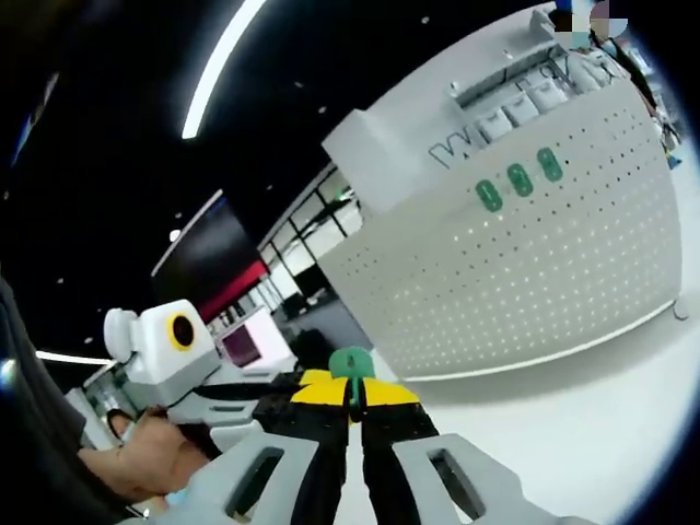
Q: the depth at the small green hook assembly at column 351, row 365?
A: The camera is 12.4 cm from the small green hook assembly at column 351, row 365.
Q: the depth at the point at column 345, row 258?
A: The camera is 46.6 cm from the point at column 345, row 258.
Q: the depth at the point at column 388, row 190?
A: The camera is 263.3 cm from the point at column 388, row 190.
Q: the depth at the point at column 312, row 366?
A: The camera is 267.6 cm from the point at column 312, row 366.
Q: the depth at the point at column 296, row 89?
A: The camera is 176.3 cm from the point at column 296, row 89.
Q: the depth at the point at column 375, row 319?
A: The camera is 49.3 cm from the point at column 375, row 319.
